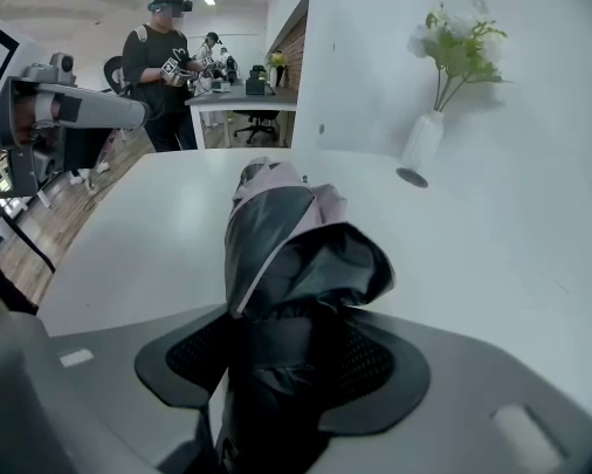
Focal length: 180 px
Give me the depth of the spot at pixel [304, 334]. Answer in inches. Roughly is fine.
Its depth is about 3 in.

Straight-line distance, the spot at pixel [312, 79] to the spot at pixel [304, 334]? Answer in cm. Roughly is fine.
Straight line: 68 cm.

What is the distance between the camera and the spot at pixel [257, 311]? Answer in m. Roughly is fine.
Around 0.08 m.

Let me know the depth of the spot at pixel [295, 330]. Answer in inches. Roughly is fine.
The depth is 3 in.

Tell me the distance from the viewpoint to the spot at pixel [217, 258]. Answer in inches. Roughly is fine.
The camera is 6 in from the spot at pixel [217, 258].

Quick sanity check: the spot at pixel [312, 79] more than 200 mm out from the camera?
yes

